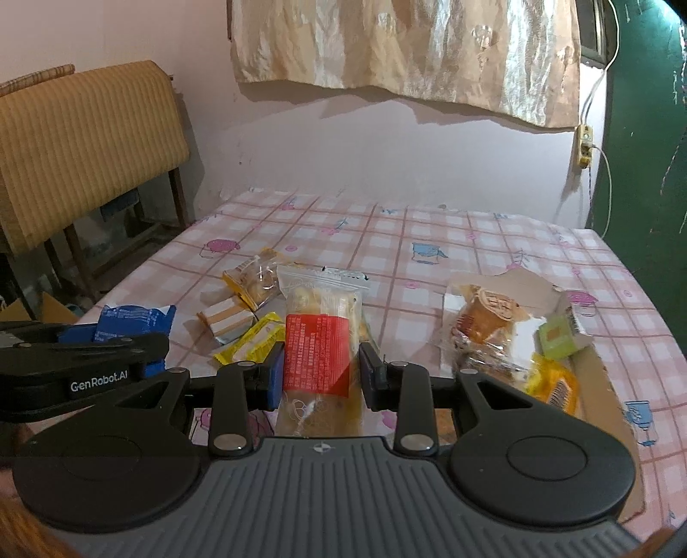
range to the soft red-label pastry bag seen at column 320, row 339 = 12.9 cm.
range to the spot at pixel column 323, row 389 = 11.8 cm.
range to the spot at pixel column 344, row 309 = 14.4 cm.
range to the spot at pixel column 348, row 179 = 111.8 cm.
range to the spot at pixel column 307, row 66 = 86.3 cm.
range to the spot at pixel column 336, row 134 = 104.0 cm.
